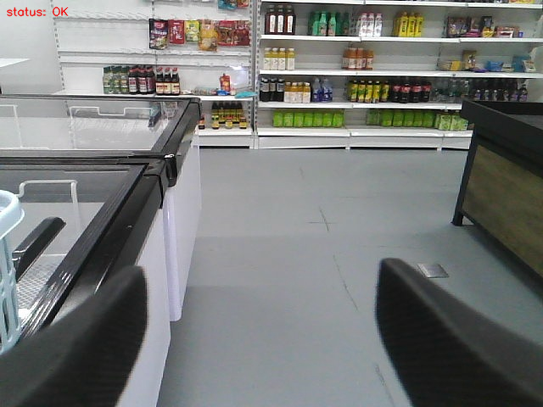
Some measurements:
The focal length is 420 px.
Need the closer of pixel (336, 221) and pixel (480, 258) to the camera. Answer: Pixel (480, 258) is the nearer one.
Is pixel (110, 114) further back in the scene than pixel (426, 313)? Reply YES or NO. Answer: YES
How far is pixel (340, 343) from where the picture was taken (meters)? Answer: It's roughly 1.60 m from the lens.
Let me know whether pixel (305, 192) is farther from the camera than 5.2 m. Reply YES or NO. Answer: NO
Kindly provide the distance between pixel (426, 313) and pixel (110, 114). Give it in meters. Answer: That's roughly 1.53 m.
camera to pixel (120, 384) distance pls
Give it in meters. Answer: Depth: 0.11 m.
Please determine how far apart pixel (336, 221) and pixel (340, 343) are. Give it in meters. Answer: Roughly 1.05 m.
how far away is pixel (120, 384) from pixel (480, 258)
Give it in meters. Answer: Around 2.42 m.
